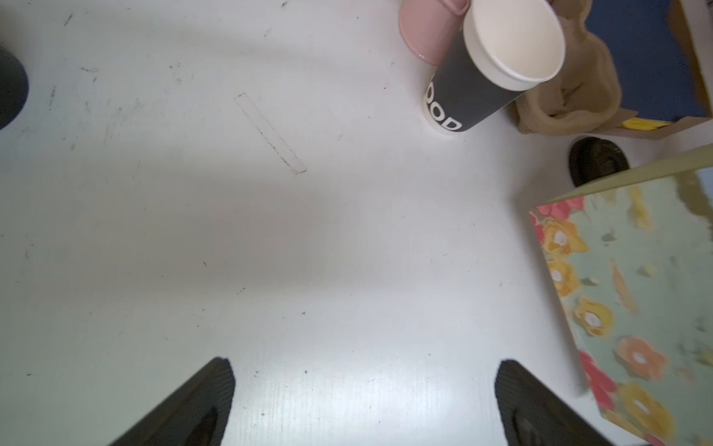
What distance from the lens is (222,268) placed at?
23.0 centimetres

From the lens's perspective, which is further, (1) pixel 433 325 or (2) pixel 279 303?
(1) pixel 433 325

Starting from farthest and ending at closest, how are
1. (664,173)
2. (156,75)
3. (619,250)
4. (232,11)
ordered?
(232,11), (156,75), (619,250), (664,173)

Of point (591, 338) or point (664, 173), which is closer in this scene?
point (664, 173)

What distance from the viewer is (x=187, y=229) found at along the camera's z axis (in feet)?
0.753

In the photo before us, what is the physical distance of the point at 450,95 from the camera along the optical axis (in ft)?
0.833

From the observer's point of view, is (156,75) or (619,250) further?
(156,75)

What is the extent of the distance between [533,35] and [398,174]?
15.4 centimetres

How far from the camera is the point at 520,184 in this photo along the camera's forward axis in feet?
1.047

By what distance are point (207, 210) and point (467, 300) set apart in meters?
0.259

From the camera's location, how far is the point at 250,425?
21.5 centimetres

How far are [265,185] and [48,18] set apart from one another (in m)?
0.215

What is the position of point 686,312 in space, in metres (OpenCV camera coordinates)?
(0.239, 0.061, 0.188)

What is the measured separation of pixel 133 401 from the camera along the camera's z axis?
7.94 inches

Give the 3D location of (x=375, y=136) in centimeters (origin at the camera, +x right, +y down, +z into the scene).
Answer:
(2.1, -8.5, 28.5)

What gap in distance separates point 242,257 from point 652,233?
0.322m

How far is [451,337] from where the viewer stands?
26.6 cm

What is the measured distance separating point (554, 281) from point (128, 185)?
15.91 inches

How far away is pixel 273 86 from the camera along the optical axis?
26.9 centimetres

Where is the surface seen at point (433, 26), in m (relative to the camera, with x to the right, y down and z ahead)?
(0.081, -0.190, 0.277)

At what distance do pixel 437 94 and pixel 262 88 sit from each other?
173 millimetres

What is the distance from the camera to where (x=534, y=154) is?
1.093ft

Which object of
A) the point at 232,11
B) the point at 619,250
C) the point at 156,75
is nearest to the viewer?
the point at 619,250
